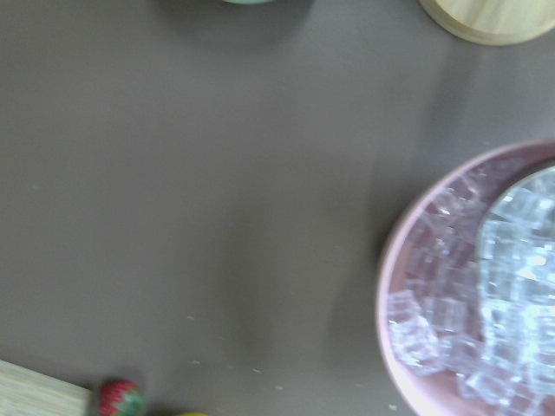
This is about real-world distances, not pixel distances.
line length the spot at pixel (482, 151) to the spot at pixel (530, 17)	11.0 cm
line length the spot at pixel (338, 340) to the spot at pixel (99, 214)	23.0 cm
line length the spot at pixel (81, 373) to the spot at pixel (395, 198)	30.9 cm
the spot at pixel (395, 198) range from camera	33.5 cm
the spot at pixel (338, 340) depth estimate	34.4 cm
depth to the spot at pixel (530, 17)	31.8 cm
